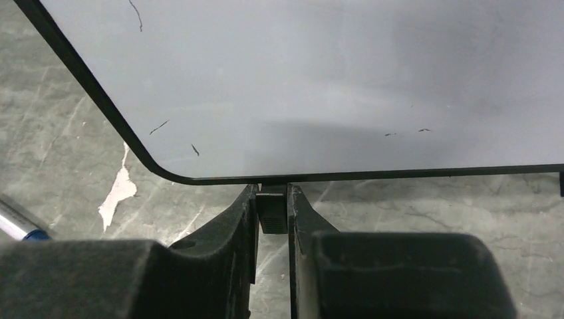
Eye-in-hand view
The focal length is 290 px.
<question>How much greater is the camera distance to pixel (503, 189) than to pixel (165, 306)?</question>
<answer>12.6 centimetres</answer>
<question>What's the z-distance of pixel (198, 159) from the camera?</question>
<answer>12.4 centimetres</answer>
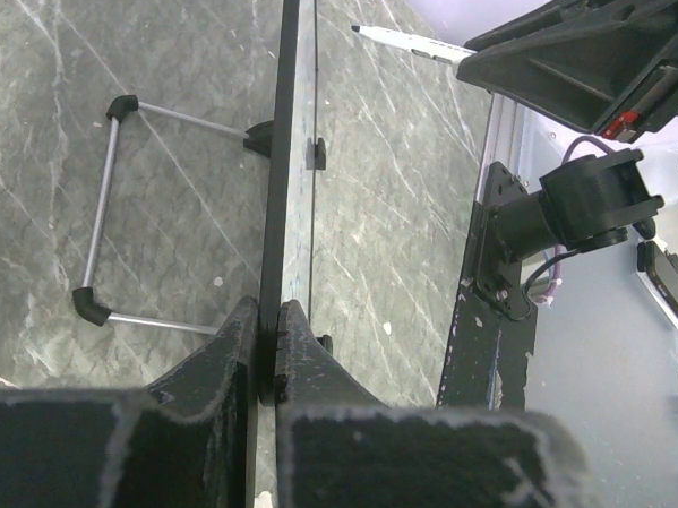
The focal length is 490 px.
<question>What's the z-distance of pixel (217, 301) from the camera?</question>
<answer>32.3 centimetres</answer>
